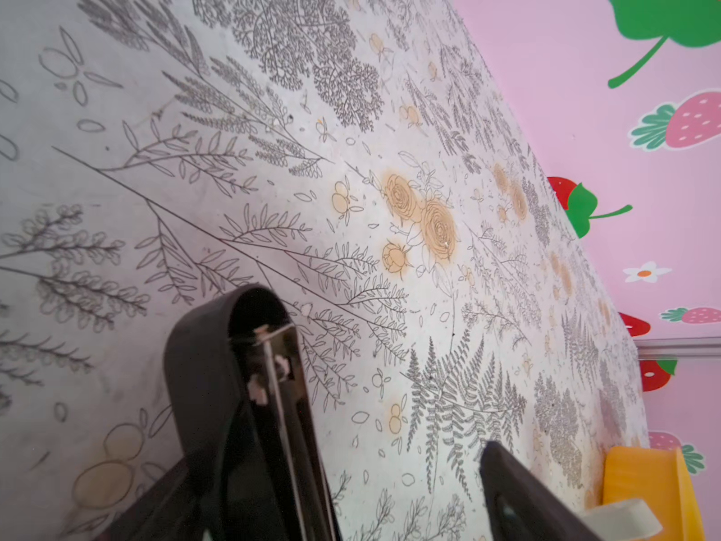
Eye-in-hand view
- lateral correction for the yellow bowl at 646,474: Right
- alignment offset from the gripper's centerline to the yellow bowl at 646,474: 0.334 m right, 0.240 m down
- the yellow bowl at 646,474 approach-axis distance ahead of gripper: 0.146 m
